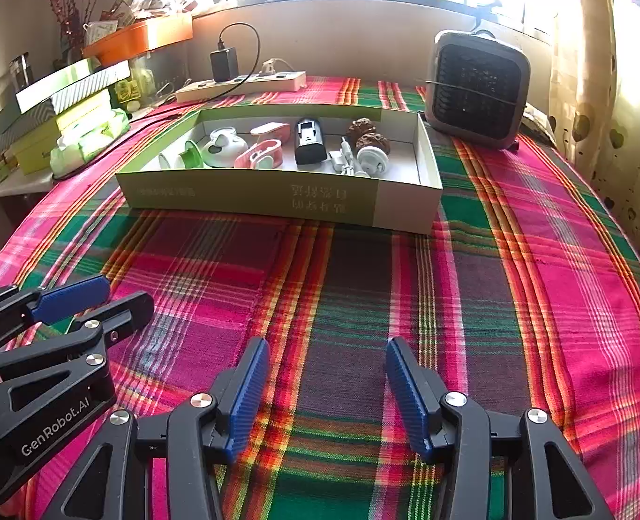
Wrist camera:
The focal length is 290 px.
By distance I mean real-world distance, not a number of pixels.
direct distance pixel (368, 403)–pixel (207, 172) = 16 cm
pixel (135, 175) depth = 18 cm
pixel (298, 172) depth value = 16 cm
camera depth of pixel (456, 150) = 27 cm
